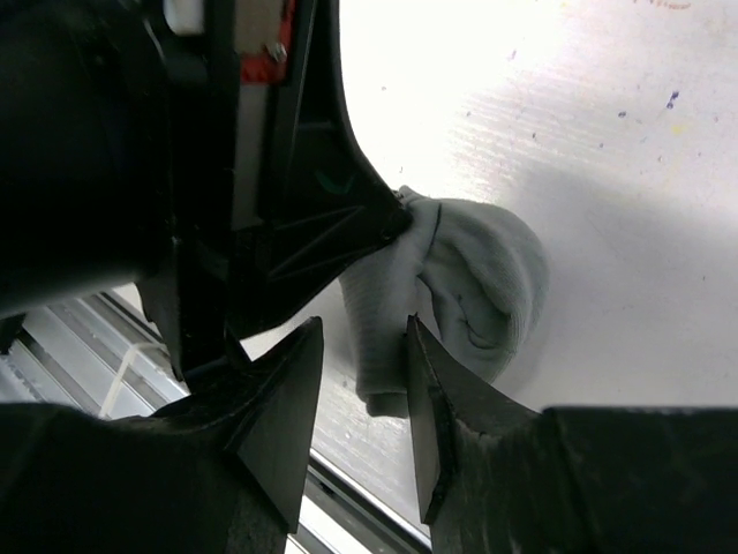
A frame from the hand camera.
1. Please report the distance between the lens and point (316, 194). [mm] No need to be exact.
127 millimetres
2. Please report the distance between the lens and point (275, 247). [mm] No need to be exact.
123 millimetres
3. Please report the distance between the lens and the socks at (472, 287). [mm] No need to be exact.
166 millimetres
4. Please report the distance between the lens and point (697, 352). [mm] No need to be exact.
143 millimetres
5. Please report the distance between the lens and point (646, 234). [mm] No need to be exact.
155 millimetres
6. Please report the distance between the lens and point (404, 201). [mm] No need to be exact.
179 millimetres
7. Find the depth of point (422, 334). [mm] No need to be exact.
130 millimetres
